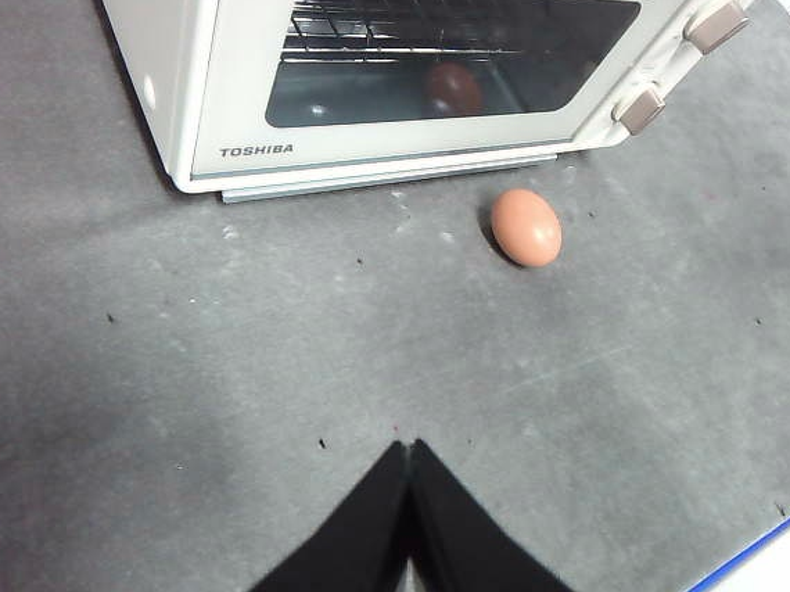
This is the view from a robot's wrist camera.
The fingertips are 20cm off the table.
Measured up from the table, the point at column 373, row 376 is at 0cm.
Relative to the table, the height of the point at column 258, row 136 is 7cm.
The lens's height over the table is 31cm.
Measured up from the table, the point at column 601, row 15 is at 14cm.
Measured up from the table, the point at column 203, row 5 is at 14cm.
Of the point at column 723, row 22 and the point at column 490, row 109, the point at column 723, row 22 is higher.
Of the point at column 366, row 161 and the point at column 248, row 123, the point at column 366, row 161 is lower.
